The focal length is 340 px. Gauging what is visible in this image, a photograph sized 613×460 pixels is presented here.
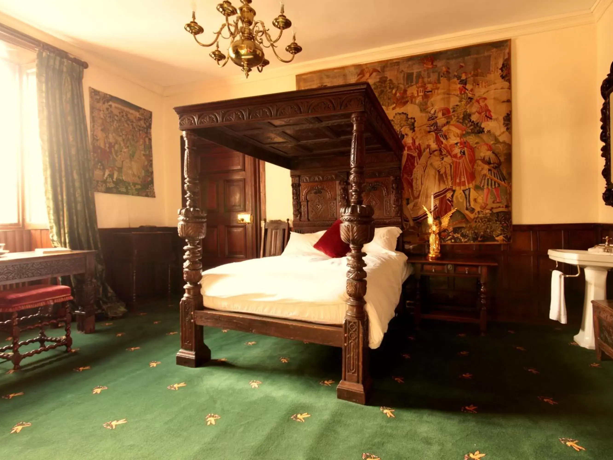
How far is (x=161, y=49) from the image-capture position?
482cm

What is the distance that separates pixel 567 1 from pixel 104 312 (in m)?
6.73

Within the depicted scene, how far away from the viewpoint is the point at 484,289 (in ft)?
12.1

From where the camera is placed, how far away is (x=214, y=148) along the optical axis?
5.96m

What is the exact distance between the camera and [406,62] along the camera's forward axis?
184 inches

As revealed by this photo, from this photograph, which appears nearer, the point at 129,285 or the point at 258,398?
the point at 258,398

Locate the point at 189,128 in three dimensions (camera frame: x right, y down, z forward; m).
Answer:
(-1.01, -0.87, 2.94)

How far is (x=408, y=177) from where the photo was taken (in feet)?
15.3

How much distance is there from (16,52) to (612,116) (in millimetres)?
7025

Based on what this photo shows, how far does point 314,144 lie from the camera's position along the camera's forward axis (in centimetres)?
418

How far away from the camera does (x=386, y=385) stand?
101 inches

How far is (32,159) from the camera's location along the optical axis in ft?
15.0

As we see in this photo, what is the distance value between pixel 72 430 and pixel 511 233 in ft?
15.4

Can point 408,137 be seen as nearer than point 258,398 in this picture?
No

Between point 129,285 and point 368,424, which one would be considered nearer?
point 368,424

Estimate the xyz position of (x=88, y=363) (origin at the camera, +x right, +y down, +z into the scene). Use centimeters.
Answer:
(-197, 120, 310)

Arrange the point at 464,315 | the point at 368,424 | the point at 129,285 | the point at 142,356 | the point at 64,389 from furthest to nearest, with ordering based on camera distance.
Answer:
the point at 129,285, the point at 464,315, the point at 142,356, the point at 64,389, the point at 368,424

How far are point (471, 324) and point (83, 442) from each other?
3930 millimetres

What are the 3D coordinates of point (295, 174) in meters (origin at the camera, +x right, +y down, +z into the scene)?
(-0.16, -0.84, 5.15)

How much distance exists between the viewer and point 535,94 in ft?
13.5

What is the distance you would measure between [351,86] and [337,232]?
7.25 ft

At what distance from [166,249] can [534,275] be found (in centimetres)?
529

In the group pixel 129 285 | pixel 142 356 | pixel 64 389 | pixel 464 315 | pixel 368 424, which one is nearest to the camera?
pixel 368 424
